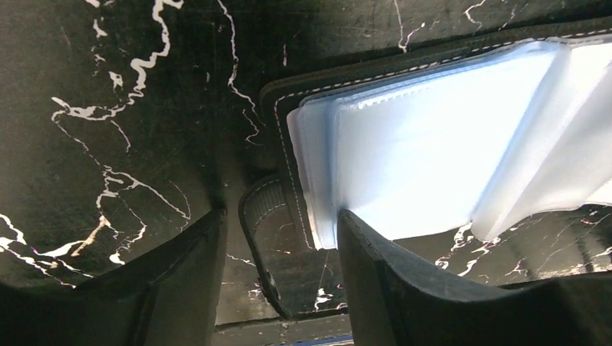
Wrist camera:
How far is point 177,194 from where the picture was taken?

13.2 cm

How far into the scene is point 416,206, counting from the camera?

15.1 cm

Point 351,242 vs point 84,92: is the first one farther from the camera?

yes

